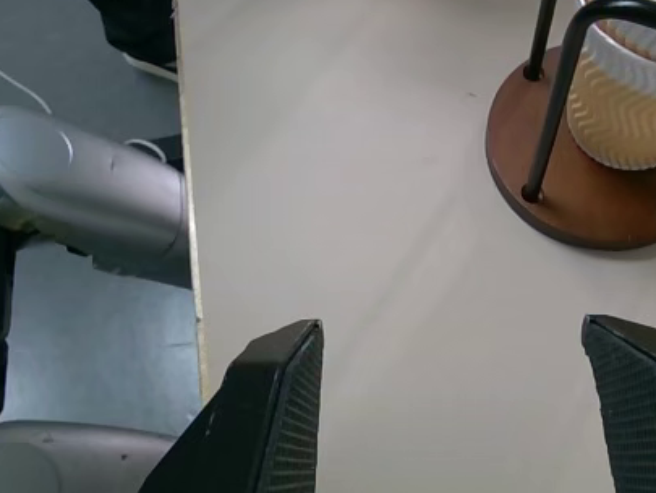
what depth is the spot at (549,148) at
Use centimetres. 23.5
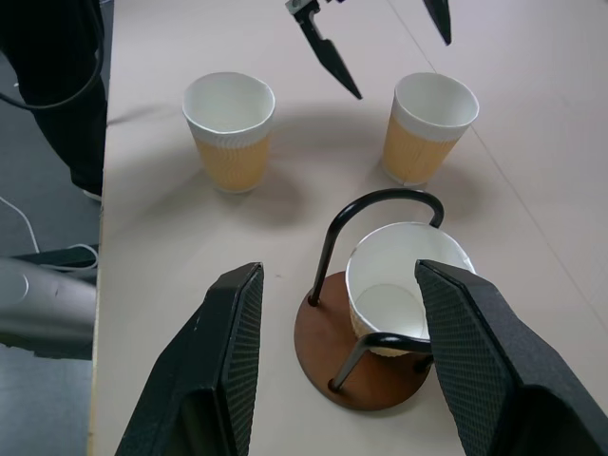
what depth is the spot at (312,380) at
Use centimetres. 26.2
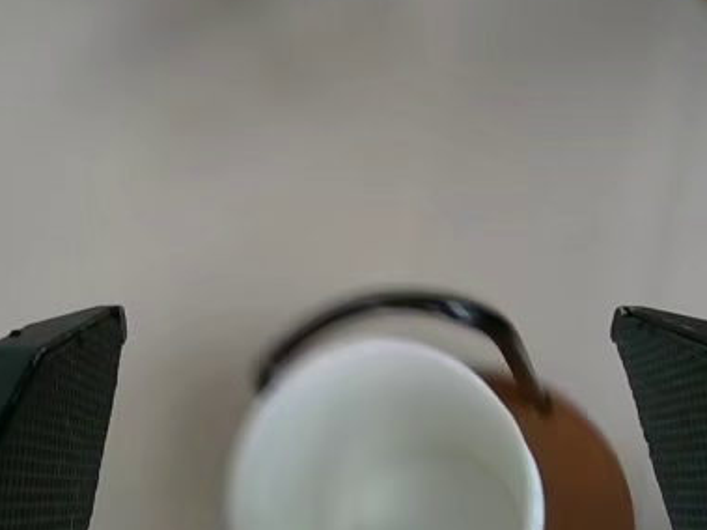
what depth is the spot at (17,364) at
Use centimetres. 7.1
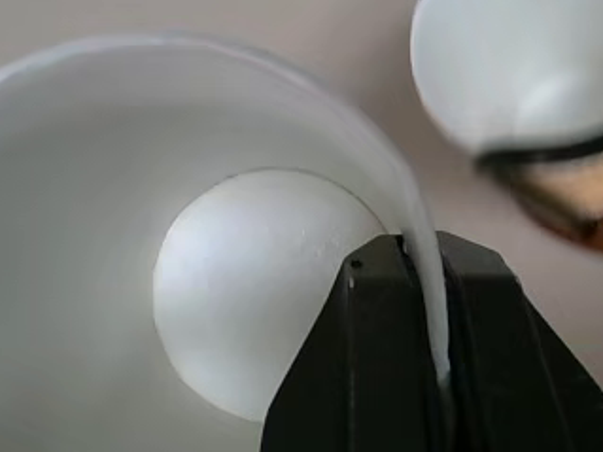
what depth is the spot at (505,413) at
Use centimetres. 6.2
